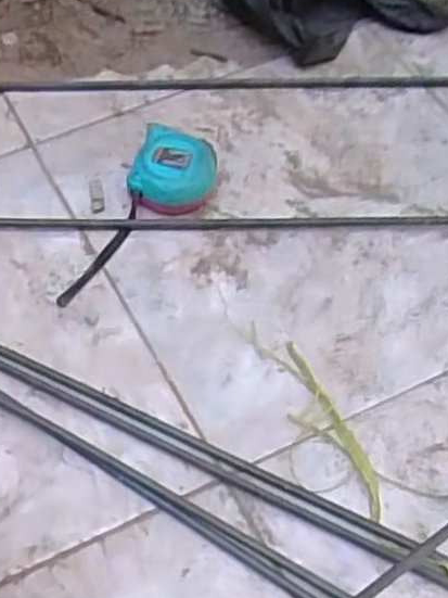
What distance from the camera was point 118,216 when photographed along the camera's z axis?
2.459 feet

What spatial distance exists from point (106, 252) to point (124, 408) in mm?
165

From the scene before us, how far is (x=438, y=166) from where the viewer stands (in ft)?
2.637

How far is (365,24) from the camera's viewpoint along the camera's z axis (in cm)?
92.3

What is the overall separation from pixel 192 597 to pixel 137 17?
675 mm

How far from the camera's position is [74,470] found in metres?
0.595

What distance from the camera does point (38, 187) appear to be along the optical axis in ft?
2.504

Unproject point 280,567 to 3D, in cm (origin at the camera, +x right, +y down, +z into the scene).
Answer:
(4.1, 19.6, 56.6)

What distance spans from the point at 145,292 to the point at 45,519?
0.225 meters

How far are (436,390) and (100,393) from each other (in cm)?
27.8

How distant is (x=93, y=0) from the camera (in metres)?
0.994

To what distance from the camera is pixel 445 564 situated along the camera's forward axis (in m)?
0.571

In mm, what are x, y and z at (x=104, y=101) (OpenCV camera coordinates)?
(-127, -205, 846)

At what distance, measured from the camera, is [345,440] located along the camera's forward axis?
634 millimetres

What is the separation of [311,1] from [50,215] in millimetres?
384

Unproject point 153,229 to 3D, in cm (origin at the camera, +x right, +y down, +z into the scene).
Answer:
(-6.8, -6.4, 74.8)

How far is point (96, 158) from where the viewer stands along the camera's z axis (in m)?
0.793

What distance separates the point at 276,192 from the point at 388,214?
10.7cm
